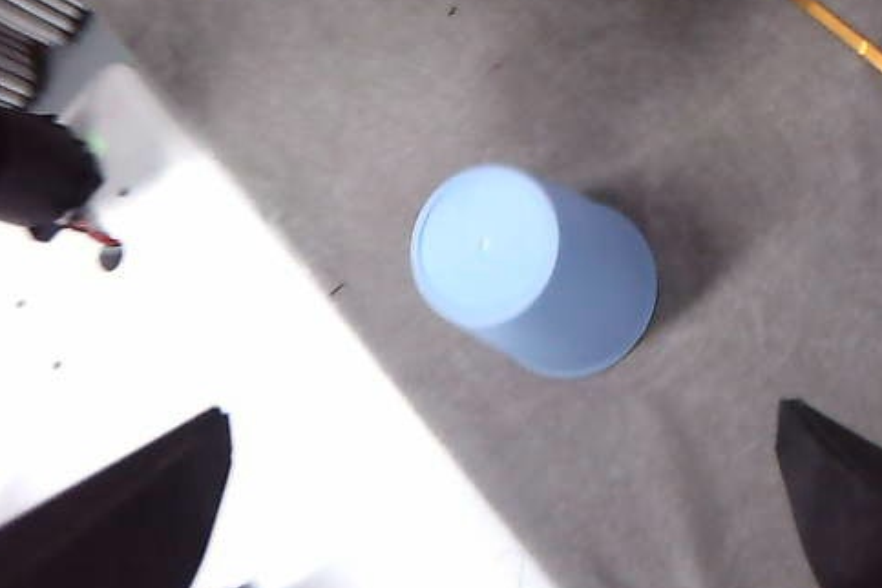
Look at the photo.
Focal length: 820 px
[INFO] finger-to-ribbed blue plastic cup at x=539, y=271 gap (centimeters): 15.3
